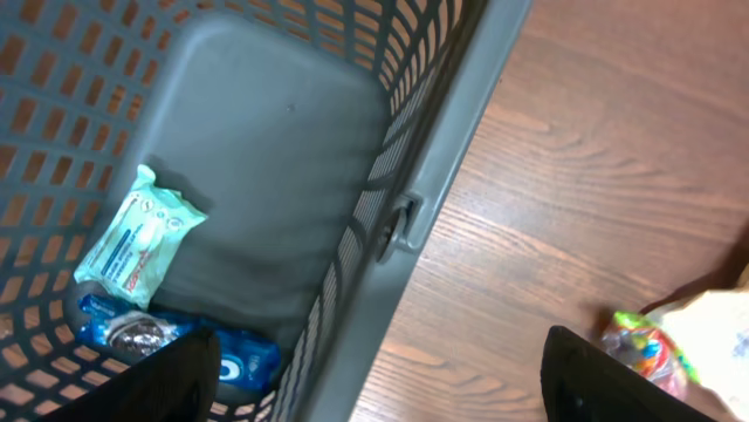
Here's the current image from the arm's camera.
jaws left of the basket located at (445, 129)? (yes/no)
yes

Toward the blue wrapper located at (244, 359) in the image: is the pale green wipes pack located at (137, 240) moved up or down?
down

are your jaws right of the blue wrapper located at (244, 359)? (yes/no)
yes

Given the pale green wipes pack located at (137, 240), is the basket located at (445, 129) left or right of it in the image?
right

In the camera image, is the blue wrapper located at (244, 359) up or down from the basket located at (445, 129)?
down

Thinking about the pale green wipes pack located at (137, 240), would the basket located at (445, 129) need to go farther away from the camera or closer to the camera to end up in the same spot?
farther

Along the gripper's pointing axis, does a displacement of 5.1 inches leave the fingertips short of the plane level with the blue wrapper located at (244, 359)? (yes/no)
yes

